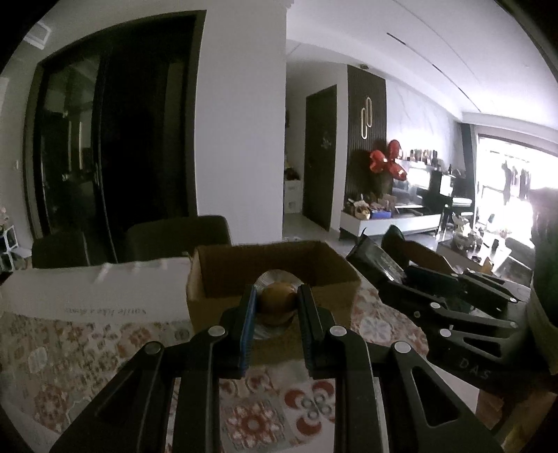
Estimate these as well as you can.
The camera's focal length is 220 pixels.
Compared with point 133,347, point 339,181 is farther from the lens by 2.3 m.
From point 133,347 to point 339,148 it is 2.8 m.
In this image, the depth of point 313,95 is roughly 2.8 m.
